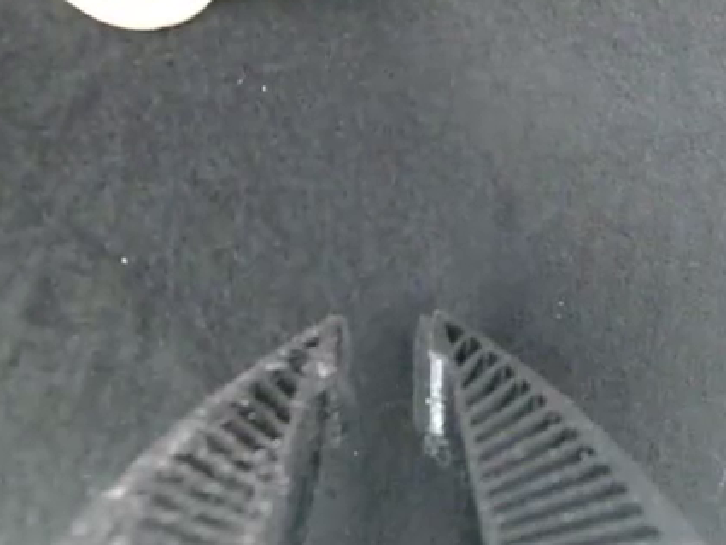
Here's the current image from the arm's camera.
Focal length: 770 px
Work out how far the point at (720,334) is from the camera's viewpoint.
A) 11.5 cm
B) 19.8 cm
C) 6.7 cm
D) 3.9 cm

B) 19.8 cm

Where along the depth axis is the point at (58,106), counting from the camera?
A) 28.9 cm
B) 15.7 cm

B) 15.7 cm

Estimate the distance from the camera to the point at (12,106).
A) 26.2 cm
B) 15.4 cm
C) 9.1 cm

B) 15.4 cm

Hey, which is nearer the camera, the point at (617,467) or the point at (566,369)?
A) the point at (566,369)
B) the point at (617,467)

B) the point at (617,467)

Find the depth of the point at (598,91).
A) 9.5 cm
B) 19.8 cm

B) 19.8 cm

